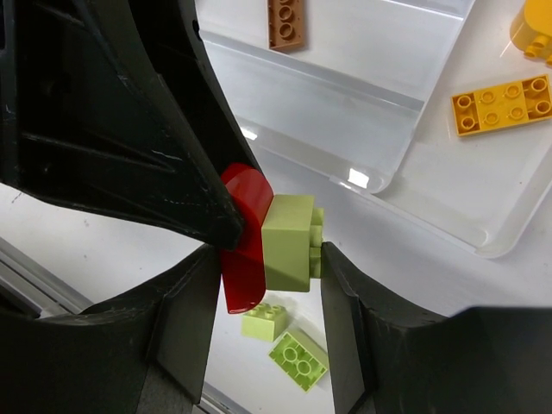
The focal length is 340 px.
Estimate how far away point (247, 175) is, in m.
0.147
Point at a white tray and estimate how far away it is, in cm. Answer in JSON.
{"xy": [336, 107], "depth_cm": 30.2}
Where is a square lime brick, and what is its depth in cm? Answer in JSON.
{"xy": [291, 226], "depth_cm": 13.2}
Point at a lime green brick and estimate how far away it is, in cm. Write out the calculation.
Location: (296, 353)
Endpoints: (281, 339), (320, 378)
Size in pixels = sqrt((320 - 281)^2 + (378 - 339)^2) = 55 px
True size ≈ 4.7 cm
Depth = focal length * true size / size in pixels = 340 * 4.7 / 55 = 29.1 cm
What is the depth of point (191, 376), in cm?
9.8
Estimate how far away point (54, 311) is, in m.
0.417
